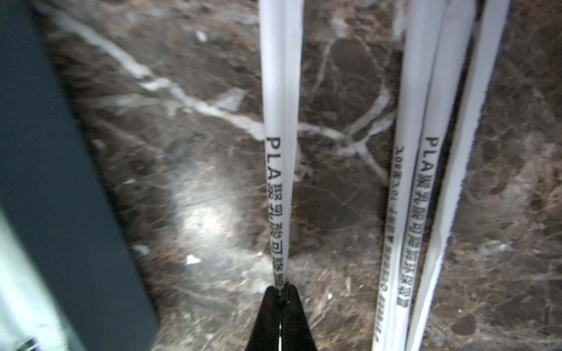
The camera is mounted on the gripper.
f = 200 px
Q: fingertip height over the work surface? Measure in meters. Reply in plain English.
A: I'd estimate 0.018 meters.
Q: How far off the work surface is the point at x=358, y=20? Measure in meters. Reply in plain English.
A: It's 0.000 meters up.
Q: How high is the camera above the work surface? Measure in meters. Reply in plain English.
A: The camera is at 0.092 meters.
